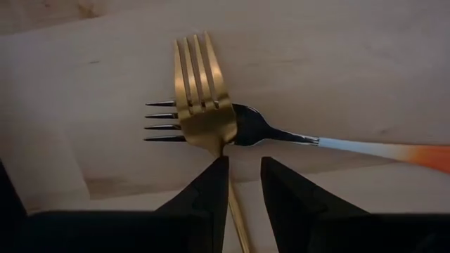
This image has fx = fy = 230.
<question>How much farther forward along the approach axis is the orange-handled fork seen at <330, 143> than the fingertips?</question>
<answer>1.3 centimeters</answer>
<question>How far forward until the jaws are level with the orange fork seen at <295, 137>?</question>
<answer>1.2 centimeters</answer>
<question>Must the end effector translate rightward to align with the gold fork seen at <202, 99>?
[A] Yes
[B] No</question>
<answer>[B] No</answer>
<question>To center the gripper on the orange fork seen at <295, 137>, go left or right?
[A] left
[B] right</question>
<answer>[B] right</answer>
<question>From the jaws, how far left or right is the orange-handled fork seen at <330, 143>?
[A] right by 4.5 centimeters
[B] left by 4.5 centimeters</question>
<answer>[A] right by 4.5 centimeters</answer>
